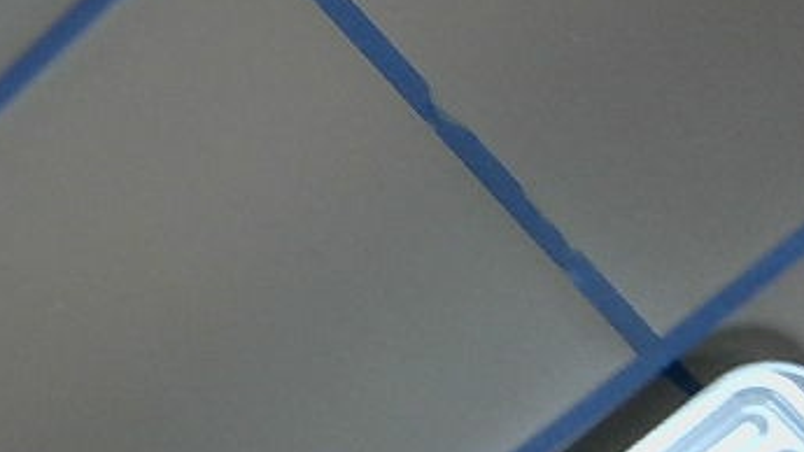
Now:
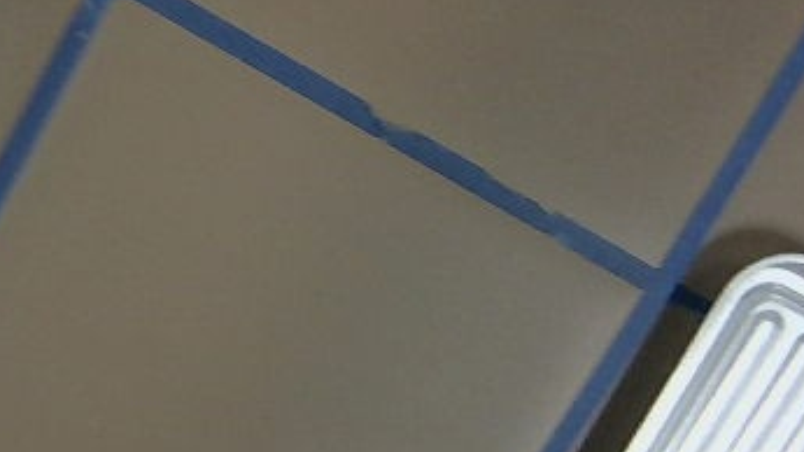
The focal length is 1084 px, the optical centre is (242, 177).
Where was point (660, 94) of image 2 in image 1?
[721, 167]
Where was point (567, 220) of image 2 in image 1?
[586, 261]
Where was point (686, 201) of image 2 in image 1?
[711, 281]
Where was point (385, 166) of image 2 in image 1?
[424, 150]
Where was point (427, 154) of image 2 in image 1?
[469, 152]
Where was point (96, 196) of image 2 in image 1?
[134, 88]
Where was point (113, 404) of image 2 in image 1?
[86, 293]
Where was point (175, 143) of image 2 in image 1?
[227, 61]
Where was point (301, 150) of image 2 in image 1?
[347, 107]
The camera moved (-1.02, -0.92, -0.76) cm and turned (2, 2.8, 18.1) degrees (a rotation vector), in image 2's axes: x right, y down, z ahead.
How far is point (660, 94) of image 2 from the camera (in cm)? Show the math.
Same point in image 1: (721, 167)
Lens distortion: small
Corrected for the turn = (721, 167) rotated by (-2, -2.8, -18.1) degrees = (639, 67)
Disparity in y = 67 − 94 = -27 px
Pixels from centre = 67 − 177 = -110 px
Depth = (focal length × move down − pixels from centre × move ahead) / disparity = (1084 × (-0.92) − (-110) × (-0.76)) / (-27) = (-997.28 − 83.6) / (-27) = -1080.88 / (-27) = 40.0 cm
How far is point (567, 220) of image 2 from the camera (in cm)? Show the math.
Same point in image 1: (586, 261)
Lens distortion: small
Corrected for the turn = (586, 261) rotated by (-2, -2.8, -18.1) degrees = (545, 196)
Disparity in y = 196 − 220 = -24 px
Pixels from centre = 196 − 177 = 19 px
Depth = (focal length × move down − pixels from centre × move ahead) / disparity = (1084 × (-0.92) − 19 × (-0.76)) / (-24) = (-997.28 − (-14.44)) / (-24) = -982.84 / (-24) = 41.0 cm
